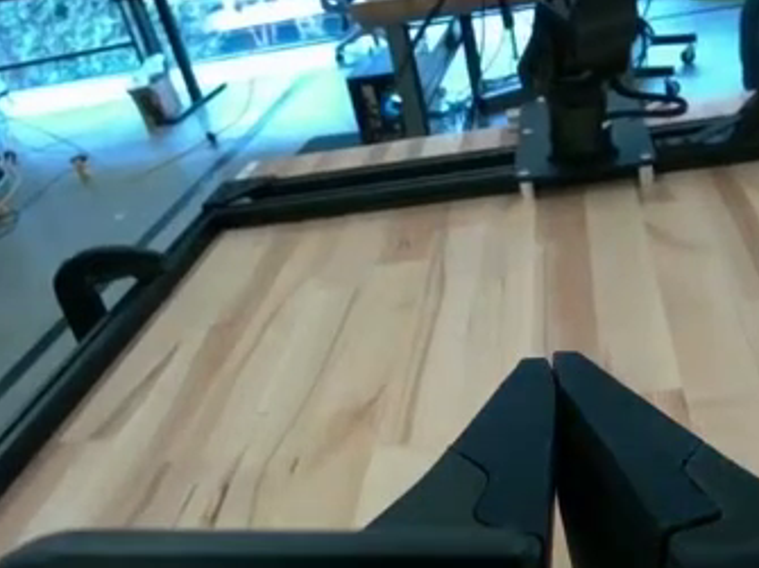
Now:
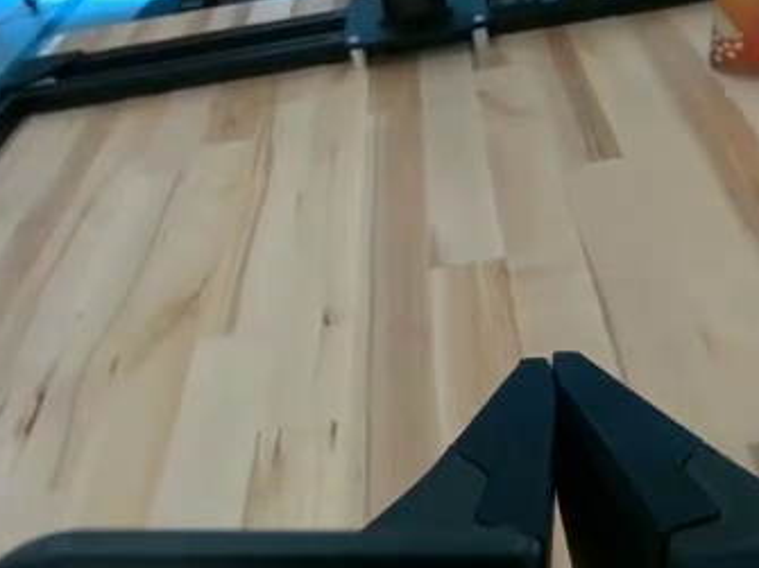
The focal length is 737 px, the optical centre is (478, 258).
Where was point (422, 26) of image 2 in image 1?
[588, 162]
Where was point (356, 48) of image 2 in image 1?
[525, 181]
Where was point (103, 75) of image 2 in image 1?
[292, 198]
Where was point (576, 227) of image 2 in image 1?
[756, 362]
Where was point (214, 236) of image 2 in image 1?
[389, 349]
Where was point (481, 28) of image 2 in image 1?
[647, 166]
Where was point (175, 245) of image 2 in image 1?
[353, 355]
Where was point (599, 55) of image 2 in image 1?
out of view
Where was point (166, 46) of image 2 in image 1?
[348, 174]
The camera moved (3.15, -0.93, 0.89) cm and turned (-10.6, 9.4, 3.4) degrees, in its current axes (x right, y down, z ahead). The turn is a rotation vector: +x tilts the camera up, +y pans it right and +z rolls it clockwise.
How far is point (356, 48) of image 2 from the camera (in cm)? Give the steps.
Match in image 1: (525, 181)
Lens distortion: small
With the camera's turn undone = (525, 181) rotated by (10.6, -9.4, -3.4) degrees = (394, 39)
Parallax in x = 394 − 356 = 38 px
Pixels from centre = 394 − 478 = -84 px
Depth = (focal length × move right − pixels from centre × move ahead) ÷ parallax = (737 × 3.15 − (-84) × 0.89) ÷ 38 = (2321.55 − (-74.76)) ÷ 38 = 2396.31 ÷ 38 = 63.1 cm
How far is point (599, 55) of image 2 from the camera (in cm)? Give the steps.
Match in image 1: out of view, so can't triangulate
Depth ≈ 59.3 cm
